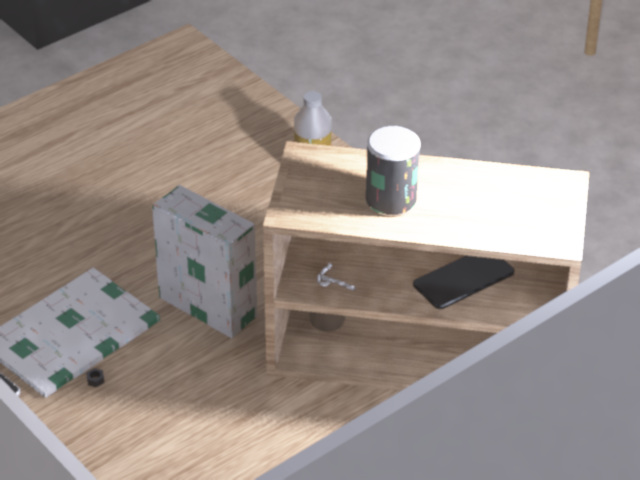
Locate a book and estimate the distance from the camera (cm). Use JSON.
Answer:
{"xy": [72, 331], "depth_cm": 289.1}

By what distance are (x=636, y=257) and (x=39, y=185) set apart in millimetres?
1230

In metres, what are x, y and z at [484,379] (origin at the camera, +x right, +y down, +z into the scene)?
(0.194, 0.165, 2.205)

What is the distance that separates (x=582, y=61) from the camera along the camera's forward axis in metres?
4.49

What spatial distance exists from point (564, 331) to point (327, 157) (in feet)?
2.00

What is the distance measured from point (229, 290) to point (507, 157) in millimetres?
1515

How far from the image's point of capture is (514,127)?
4.29 m

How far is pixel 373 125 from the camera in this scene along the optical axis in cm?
429.8

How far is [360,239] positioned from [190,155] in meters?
0.69

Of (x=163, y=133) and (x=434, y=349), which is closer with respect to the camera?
(x=434, y=349)

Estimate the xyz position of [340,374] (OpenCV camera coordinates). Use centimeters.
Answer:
(3.1, 20.3, 282.0)

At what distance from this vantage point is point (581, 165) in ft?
13.75

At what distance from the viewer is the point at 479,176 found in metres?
2.72

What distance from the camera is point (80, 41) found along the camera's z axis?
4.54 metres

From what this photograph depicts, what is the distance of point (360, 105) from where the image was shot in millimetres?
4355

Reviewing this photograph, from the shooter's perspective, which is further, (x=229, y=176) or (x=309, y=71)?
(x=309, y=71)

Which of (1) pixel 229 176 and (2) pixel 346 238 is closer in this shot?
(2) pixel 346 238

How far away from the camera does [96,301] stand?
294.2 centimetres
